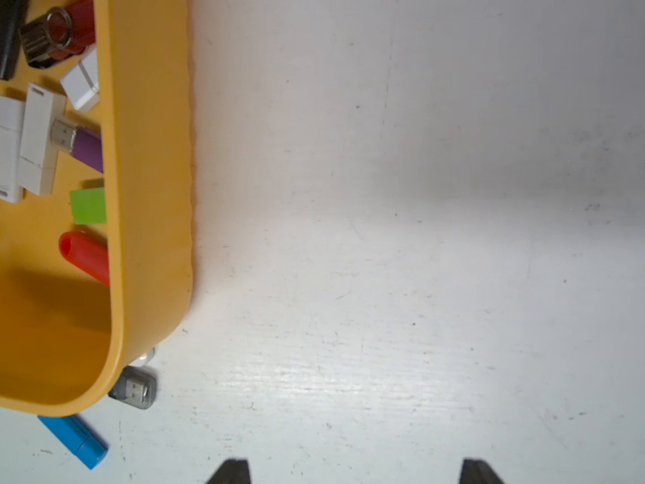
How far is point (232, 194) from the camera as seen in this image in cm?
20.1

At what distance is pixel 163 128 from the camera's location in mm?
175

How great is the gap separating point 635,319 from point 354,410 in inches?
5.36

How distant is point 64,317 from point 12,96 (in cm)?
12.4

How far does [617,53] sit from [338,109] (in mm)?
114

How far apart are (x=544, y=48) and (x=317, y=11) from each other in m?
0.098

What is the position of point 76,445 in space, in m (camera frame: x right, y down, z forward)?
(-0.158, 0.123, 0.247)

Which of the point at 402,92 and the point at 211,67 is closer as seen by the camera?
the point at 402,92

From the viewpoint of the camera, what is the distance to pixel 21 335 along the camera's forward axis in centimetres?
22.6

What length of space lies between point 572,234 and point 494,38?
84 millimetres

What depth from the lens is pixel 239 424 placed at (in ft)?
0.721

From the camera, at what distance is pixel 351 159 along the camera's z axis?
0.597 ft

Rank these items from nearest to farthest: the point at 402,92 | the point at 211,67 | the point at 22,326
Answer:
the point at 402,92, the point at 211,67, the point at 22,326

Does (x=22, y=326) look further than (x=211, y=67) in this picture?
Yes

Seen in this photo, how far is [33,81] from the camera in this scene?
0.750 feet

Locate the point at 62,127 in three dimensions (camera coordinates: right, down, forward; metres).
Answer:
(-0.143, -0.058, 0.222)

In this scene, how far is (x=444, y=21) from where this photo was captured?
0.164 meters

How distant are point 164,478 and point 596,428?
0.813 feet

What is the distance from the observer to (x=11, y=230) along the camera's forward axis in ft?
0.815

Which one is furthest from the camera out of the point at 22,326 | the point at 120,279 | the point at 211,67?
the point at 22,326

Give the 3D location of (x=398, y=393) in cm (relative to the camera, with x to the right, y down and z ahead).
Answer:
(4.0, 7.3, 19.0)

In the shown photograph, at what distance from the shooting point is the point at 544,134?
0.158 metres

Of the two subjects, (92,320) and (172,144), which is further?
(92,320)
